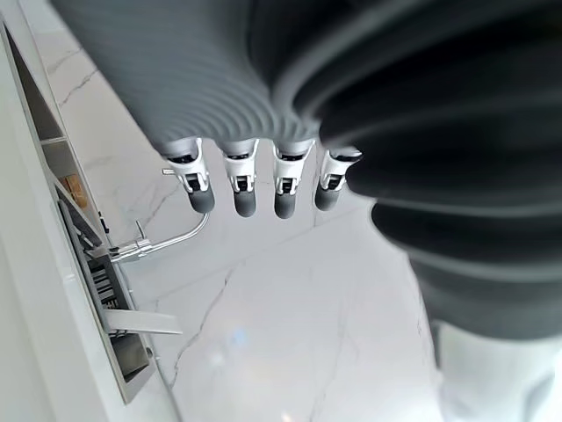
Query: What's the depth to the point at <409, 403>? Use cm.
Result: Roughly 89.0 centimeters.
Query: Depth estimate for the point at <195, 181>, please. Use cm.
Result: I'd estimate 15.2 centimeters.
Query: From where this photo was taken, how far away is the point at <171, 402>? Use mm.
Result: 685 millimeters, roughly.
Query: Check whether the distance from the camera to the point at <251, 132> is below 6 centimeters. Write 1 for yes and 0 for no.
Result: 0
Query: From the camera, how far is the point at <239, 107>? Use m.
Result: The point at <239, 107> sits about 0.070 meters away.
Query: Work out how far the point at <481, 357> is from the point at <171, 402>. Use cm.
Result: That's roughly 80.2 centimeters.
